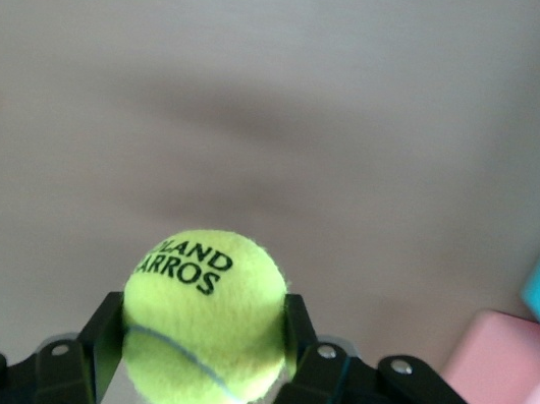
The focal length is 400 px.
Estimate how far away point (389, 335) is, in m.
0.425
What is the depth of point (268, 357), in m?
0.127
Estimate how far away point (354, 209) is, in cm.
38.2
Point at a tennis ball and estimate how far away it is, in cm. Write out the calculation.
Position in the image: (205, 295)
Edge pixels: (123, 321), (283, 321)
Size in the image = 283 − 123 = 160 px
True size ≈ 5.5 cm
Distance from the camera = focal length × true size / size in the image = 400 × 5.5 / 160 = 13.8 cm
